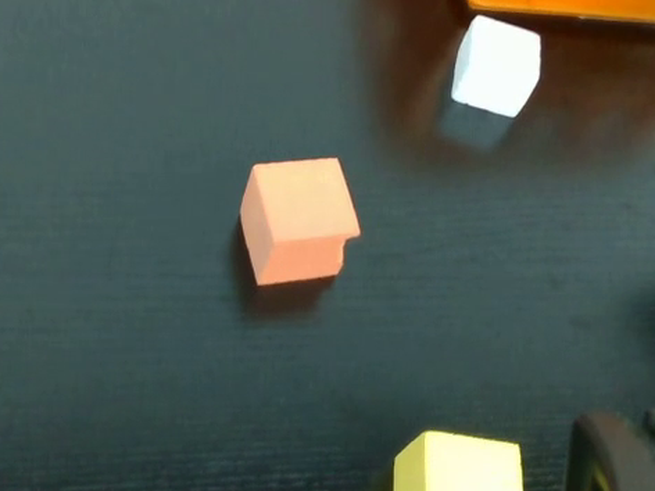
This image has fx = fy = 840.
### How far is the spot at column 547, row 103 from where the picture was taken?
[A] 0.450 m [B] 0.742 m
[A] 0.450 m

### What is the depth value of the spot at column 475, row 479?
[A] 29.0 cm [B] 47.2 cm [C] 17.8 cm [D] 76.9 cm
[A] 29.0 cm

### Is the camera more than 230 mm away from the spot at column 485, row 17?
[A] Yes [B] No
[A] Yes

